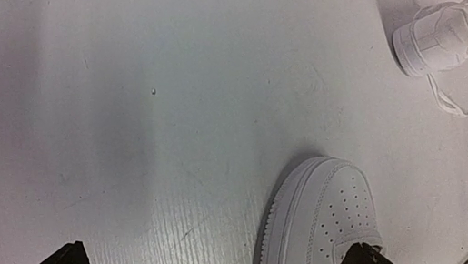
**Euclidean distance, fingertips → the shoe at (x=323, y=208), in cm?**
roughly 17.1 centimetres

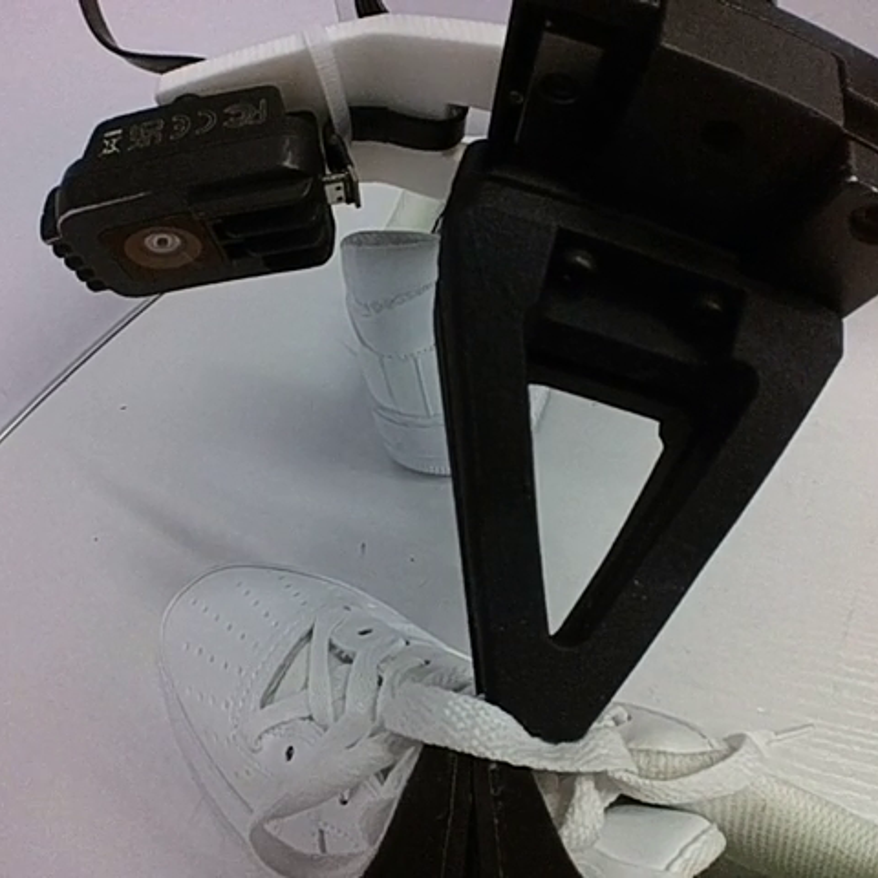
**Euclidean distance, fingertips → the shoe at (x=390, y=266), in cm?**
roughly 17.1 centimetres

